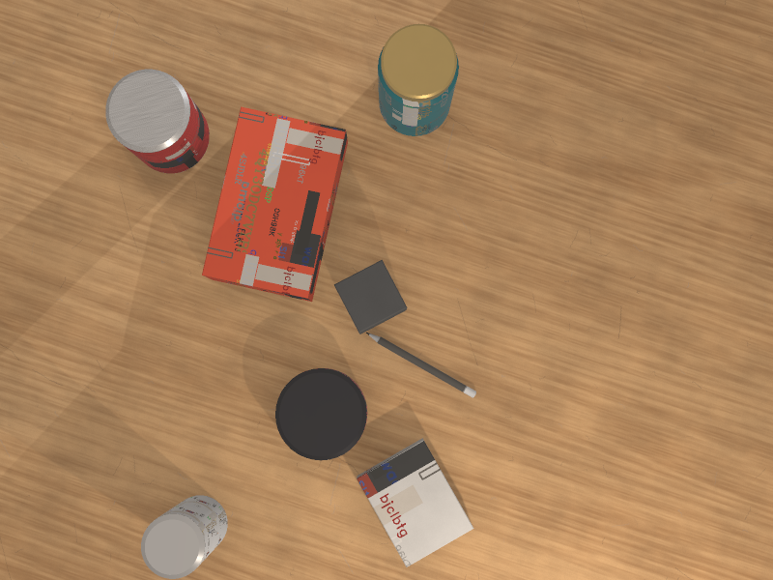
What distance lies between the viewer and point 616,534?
1.004m

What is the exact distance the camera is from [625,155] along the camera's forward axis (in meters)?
1.030

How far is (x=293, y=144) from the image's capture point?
972 mm

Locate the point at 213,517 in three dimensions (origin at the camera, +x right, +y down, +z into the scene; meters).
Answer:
(-0.154, 0.202, 0.941)

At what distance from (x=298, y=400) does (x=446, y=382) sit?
0.143m

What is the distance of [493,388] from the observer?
3.327 ft

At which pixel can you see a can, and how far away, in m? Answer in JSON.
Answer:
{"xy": [184, 536], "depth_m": 0.872}

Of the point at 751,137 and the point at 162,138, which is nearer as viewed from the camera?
the point at 162,138

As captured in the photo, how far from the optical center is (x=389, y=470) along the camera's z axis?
982 millimetres

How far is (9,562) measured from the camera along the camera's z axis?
1.002 metres

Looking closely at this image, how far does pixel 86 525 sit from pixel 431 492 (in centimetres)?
32.9

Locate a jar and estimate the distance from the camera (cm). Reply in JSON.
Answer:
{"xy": [416, 79], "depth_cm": 89.0}

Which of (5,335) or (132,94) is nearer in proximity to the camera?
(132,94)

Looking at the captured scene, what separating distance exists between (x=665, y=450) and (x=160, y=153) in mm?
545

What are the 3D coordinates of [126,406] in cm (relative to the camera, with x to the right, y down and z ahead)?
(-24.9, 11.1, 101.3)

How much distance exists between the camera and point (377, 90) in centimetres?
103.4

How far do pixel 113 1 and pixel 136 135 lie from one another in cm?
19.9

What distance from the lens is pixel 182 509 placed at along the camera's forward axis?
2.959ft
